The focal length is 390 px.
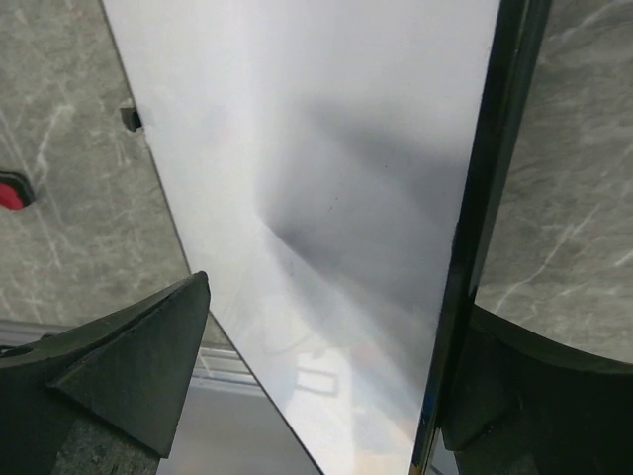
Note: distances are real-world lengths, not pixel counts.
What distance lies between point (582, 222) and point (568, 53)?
0.120 m

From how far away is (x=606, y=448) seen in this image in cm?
5.3

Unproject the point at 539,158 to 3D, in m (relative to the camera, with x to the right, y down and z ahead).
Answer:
(0.148, -0.053, 0.265)

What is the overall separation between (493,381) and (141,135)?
0.352m

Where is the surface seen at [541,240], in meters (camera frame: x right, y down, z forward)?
(0.168, 0.004, 0.298)

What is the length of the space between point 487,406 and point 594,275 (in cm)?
28.1

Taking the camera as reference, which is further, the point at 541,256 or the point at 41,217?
the point at 41,217

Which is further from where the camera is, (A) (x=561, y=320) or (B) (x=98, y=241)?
(B) (x=98, y=241)

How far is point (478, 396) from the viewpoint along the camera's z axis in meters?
0.090

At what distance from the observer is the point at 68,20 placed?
0.992 feet

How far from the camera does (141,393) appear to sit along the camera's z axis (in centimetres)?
9.7

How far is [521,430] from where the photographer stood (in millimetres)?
69

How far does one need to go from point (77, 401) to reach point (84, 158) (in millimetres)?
379

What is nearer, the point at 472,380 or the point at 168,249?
the point at 472,380

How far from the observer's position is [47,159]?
39.7 centimetres

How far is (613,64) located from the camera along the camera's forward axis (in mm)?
224

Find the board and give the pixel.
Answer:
(326,178)

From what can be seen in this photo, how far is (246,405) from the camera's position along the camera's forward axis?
0.569 metres
